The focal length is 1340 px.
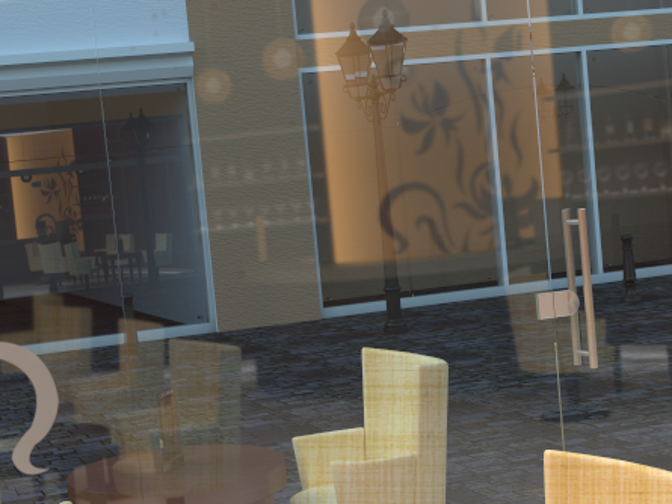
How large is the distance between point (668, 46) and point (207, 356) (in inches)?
84.8

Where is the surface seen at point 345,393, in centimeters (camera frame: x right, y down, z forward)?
(3, 51, 486)

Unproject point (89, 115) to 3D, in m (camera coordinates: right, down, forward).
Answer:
(-0.84, -0.47, 4.51)

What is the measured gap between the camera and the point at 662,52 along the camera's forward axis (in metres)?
5.31

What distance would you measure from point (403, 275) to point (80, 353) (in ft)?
4.01

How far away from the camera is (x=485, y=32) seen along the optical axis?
504 cm

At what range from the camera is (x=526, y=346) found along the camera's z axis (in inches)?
202

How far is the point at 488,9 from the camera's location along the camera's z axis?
5.04 metres

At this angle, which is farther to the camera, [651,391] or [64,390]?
[651,391]

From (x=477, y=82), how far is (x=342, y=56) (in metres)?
0.54

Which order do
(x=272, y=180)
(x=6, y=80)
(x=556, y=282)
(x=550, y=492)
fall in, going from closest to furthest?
1. (x=550, y=492)
2. (x=6, y=80)
3. (x=272, y=180)
4. (x=556, y=282)

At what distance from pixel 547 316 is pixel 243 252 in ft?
3.98

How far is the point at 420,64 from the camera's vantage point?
4.95m

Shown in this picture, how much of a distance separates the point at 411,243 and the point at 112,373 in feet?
3.93

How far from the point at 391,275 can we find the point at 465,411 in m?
0.59

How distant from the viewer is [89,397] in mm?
4528

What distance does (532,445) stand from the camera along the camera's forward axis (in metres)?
5.14

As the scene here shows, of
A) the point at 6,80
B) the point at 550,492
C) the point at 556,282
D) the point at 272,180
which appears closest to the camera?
the point at 550,492

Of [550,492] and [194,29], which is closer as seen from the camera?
[550,492]

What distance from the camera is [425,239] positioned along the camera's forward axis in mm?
4966

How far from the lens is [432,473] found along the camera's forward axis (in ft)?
16.4

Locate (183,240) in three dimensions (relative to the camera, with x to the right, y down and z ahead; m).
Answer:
(-0.53, -0.04, 4.64)
